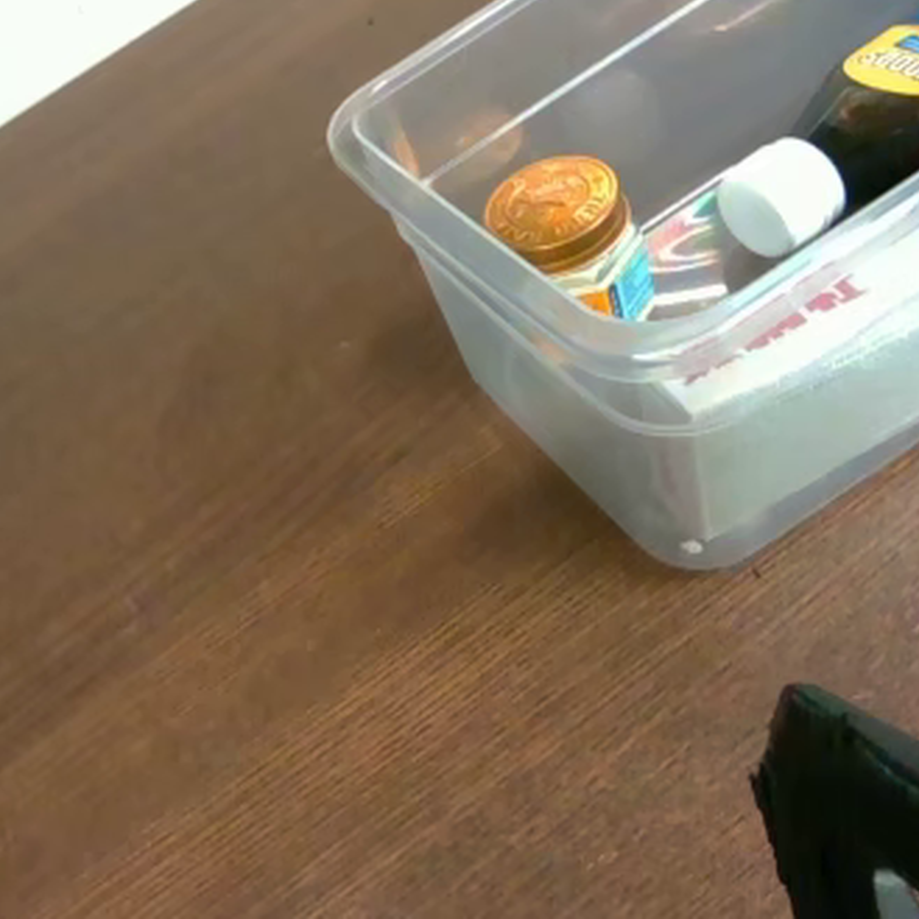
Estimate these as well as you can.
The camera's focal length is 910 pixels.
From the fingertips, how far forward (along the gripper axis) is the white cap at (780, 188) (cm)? About 19.2 cm.
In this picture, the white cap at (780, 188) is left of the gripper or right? Right.
